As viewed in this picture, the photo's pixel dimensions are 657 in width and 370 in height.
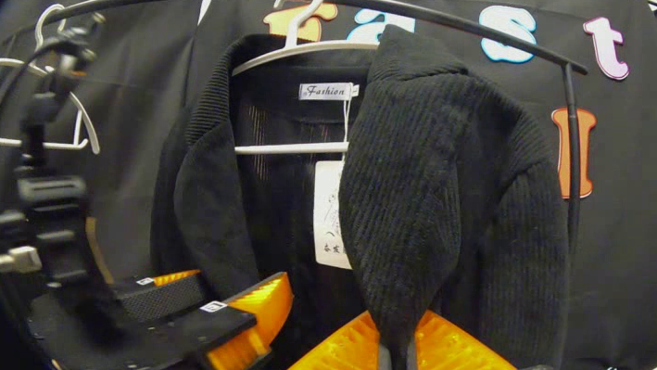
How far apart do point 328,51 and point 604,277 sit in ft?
3.69

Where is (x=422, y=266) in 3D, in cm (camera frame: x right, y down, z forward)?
(3.8, 4.0, 11.8)

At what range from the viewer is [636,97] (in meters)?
0.55

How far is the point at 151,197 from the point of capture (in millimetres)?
868

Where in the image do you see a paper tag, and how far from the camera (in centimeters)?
(330, 213), 24.1 centimeters

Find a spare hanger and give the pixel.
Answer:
(24, 102)

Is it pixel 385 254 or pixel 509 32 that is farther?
pixel 509 32

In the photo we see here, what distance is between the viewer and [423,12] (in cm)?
27.5

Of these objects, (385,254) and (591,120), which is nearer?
(385,254)

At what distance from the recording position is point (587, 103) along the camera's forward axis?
630mm

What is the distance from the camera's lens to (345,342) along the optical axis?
104mm

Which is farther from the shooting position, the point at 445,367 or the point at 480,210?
the point at 480,210

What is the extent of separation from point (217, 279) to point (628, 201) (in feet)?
3.67

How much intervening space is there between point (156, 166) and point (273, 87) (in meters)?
0.83

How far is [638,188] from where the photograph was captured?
57.7 cm

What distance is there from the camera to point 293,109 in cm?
25.6

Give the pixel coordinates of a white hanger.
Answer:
[294,49]

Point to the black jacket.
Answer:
[435, 195]

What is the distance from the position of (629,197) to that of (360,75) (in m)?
1.02

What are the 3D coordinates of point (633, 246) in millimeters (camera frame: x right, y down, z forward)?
(1013, 280, 589)

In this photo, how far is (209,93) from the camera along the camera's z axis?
9.52 inches
